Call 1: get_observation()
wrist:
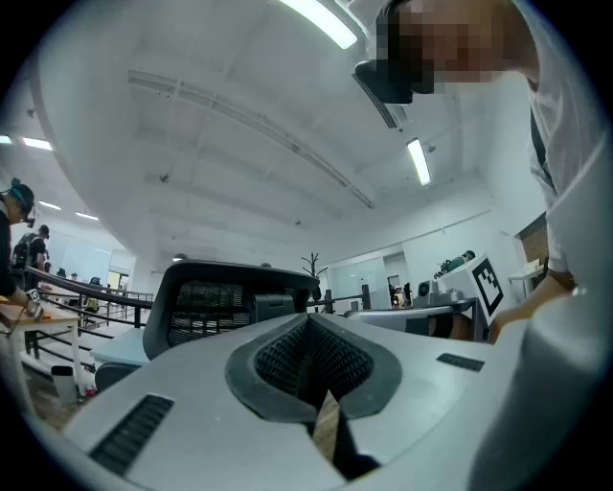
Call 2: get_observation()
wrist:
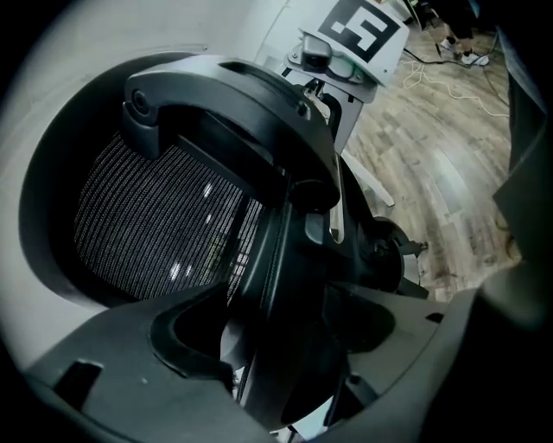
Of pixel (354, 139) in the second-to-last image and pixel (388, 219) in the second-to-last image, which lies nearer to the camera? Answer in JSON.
{"estimate": "pixel (354, 139) in the second-to-last image"}
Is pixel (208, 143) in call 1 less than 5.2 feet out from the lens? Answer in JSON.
{"estimate": false}
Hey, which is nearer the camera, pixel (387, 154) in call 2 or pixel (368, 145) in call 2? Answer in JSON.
{"estimate": "pixel (387, 154) in call 2"}
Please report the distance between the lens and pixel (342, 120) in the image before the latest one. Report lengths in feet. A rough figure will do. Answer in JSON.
{"estimate_ft": 7}
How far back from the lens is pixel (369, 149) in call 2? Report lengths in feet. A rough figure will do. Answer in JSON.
{"estimate_ft": 5}
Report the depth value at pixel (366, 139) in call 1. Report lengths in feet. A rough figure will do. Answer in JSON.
{"estimate_ft": 9}
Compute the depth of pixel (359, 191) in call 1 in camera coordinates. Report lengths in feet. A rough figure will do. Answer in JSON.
{"estimate_ft": 14}
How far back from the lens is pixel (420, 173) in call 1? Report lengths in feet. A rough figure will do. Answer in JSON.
{"estimate_ft": 9}
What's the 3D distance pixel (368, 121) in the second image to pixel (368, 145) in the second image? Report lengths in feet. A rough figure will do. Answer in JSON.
{"estimate_ft": 2}
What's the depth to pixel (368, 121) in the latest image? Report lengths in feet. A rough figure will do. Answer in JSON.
{"estimate_ft": 5}
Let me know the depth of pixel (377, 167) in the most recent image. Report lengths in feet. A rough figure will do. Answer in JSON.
{"estimate_ft": 4}
